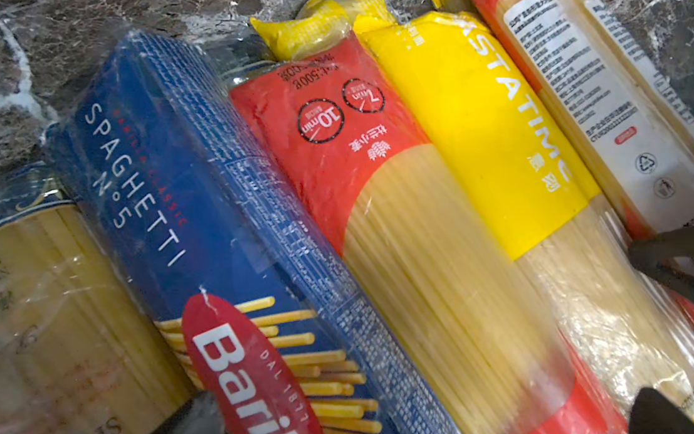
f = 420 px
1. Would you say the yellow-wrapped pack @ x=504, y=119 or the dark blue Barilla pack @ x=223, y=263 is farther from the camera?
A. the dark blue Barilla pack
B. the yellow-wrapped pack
B. the yellow-wrapped pack
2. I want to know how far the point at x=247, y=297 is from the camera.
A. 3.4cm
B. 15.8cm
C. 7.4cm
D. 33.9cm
B. 15.8cm
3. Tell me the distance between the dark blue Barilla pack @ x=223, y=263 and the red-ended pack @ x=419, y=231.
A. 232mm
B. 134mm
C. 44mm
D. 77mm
D. 77mm
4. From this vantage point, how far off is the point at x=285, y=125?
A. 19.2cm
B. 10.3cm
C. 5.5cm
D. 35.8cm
A. 19.2cm
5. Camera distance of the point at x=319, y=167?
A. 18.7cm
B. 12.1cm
A. 18.7cm
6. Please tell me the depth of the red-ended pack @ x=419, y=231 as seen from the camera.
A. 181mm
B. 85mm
A. 181mm
